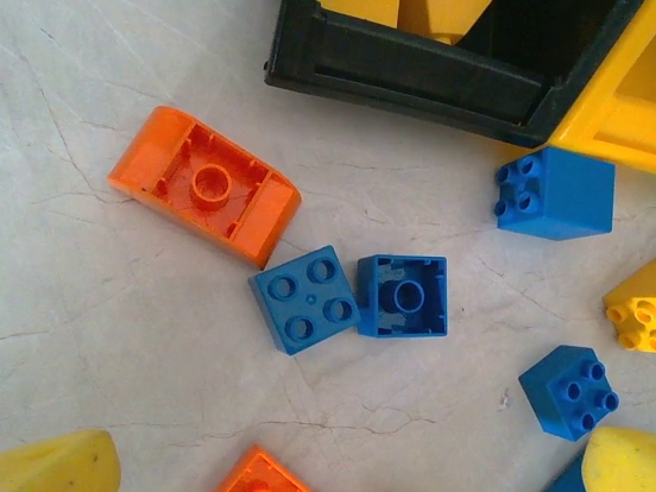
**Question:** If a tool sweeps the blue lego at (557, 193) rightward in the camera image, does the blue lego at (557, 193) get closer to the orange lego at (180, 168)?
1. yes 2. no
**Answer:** 2

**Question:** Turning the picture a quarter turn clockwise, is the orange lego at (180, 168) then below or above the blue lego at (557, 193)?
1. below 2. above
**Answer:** 2

